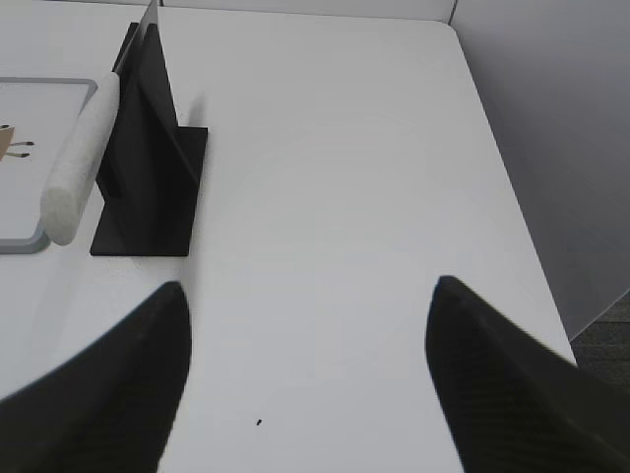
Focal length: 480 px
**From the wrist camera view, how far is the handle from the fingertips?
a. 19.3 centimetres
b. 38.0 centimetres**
a

